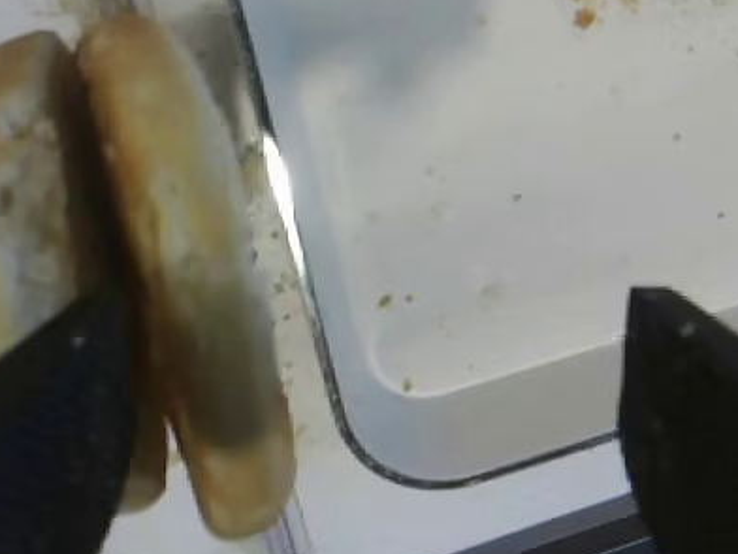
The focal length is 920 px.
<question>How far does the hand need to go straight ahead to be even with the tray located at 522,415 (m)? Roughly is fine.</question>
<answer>0.09 meters forward.</answer>
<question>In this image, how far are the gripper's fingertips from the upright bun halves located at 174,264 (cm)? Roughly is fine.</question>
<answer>It measures 3 centimeters.</answer>
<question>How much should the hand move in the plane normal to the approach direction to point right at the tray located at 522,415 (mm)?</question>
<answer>The gripper should go 38 millimeters to the right and 82 millimeters down.</answer>
